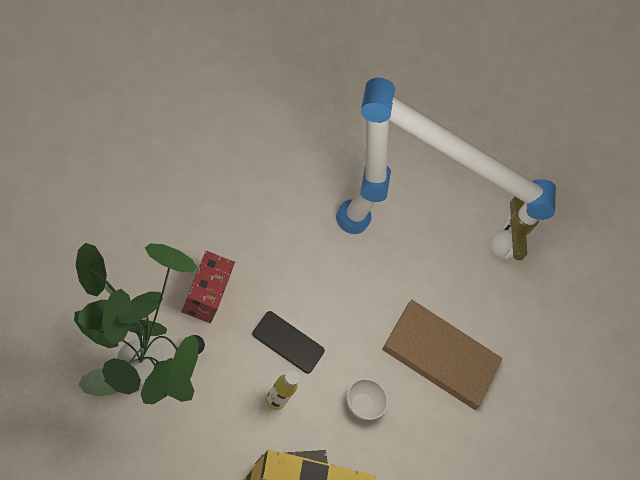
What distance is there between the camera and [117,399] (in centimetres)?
199.8

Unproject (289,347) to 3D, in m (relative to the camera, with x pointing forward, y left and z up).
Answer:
(2.154, 0.067, -0.235)

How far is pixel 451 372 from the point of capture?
2.220m

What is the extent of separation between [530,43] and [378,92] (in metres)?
1.046

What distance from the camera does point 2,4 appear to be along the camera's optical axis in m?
2.378

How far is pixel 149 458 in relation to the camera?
1.960 meters

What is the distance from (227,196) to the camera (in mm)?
2302

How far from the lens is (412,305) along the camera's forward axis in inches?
89.55

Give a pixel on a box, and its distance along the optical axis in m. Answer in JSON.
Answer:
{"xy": [208, 287], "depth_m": 2.089}

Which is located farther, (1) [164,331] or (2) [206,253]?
(2) [206,253]

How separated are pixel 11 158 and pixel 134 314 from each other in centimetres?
63.8

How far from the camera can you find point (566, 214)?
2572mm

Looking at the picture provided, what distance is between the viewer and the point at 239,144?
7.813ft

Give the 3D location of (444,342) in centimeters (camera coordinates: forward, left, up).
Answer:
(225.2, -28.4, -23.4)

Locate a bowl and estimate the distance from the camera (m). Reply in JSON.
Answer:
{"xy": [367, 399], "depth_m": 2.153}

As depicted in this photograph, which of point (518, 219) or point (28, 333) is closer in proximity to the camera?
point (28, 333)

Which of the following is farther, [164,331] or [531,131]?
[531,131]

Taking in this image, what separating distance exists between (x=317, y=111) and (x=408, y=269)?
1.558 ft

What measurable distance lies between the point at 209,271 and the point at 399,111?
1.731 ft
